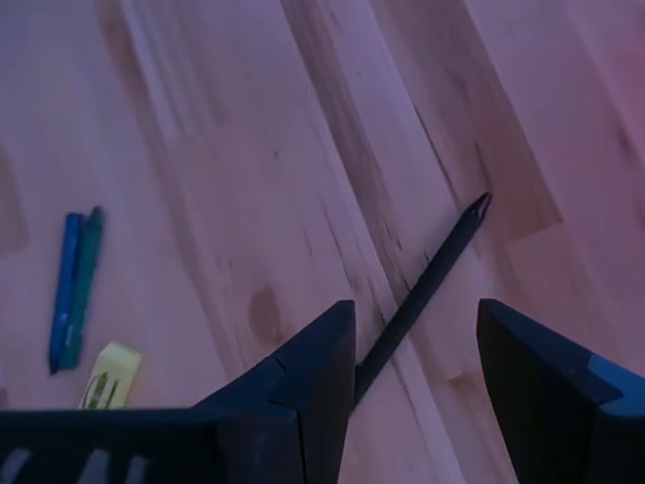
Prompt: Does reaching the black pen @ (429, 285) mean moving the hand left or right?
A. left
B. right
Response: B. right

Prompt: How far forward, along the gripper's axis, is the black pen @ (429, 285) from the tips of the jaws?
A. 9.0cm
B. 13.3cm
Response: A. 9.0cm

